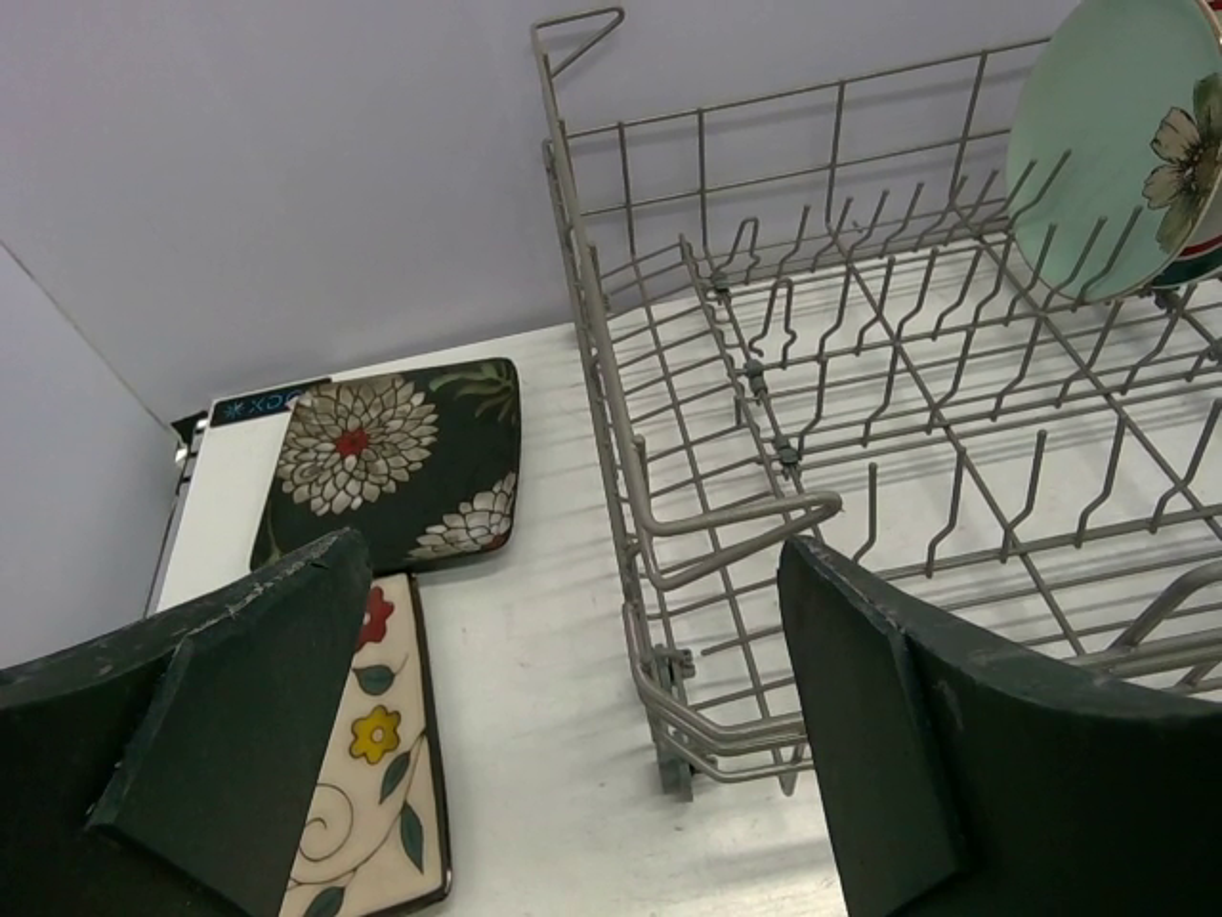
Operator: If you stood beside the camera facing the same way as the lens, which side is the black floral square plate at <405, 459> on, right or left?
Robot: left
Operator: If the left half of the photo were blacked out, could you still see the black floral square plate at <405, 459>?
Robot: no
